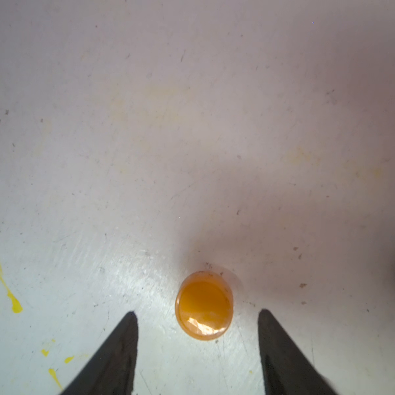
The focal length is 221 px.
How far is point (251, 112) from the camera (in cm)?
13.0
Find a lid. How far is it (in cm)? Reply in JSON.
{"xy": [204, 306], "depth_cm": 12.0}
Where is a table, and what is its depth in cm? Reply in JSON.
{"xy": [202, 137], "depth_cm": 13.3}
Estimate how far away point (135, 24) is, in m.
0.136
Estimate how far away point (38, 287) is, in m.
0.147
